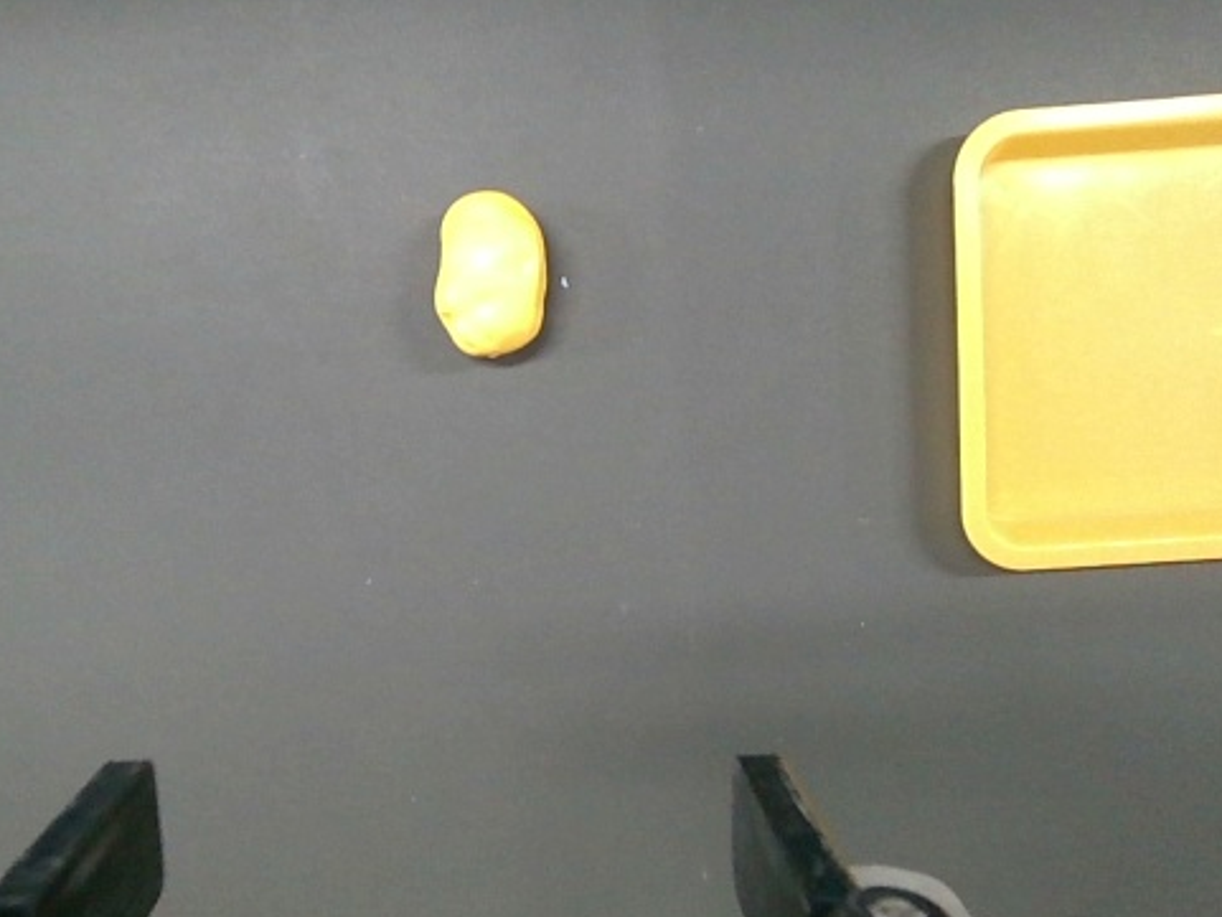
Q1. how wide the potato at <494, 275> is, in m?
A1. Approx. 0.062m

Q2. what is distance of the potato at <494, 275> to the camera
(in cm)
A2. Approx. 55.2cm

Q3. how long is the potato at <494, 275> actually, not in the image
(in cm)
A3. Approx. 9.6cm

